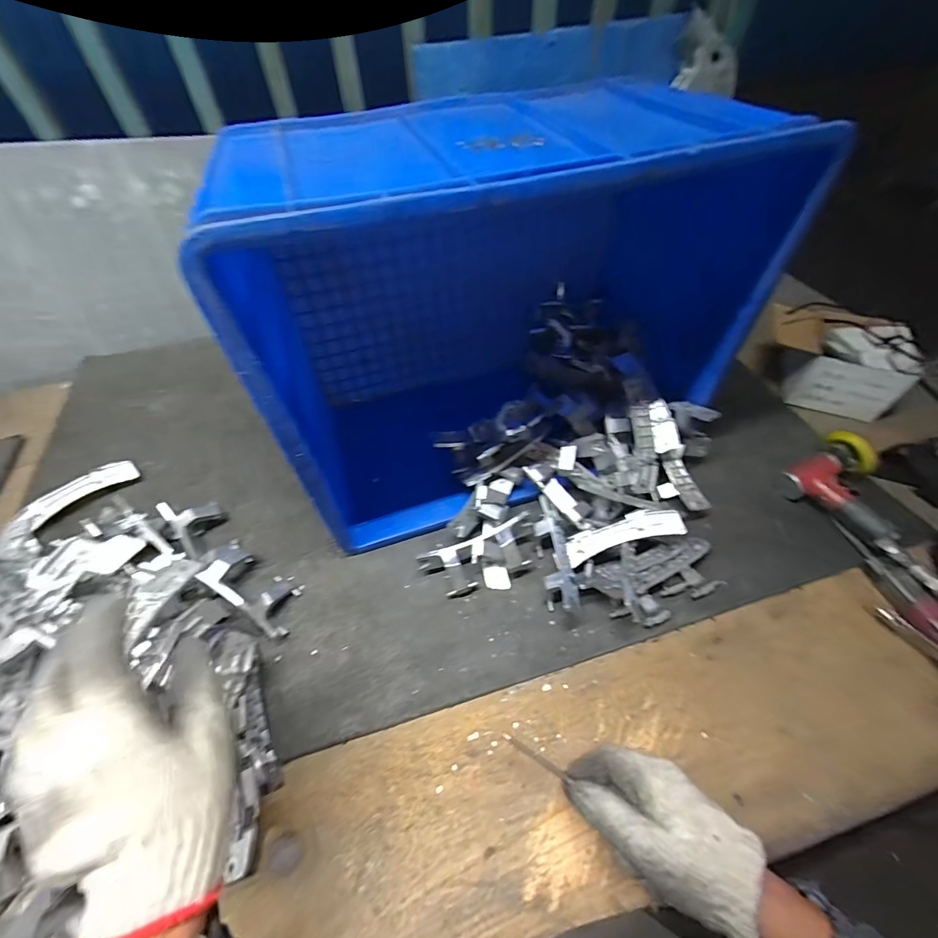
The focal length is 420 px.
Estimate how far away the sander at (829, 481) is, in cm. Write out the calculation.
Opposite edges: (786, 471), (899, 536)
True size ≈ 17.5 cm
Size in the image = √((899 - 786)² + (536 - 471)²) = 130 px
Depth = focal length · true size / size in the image = 420 · 17.5 / 130 = 56.5 cm
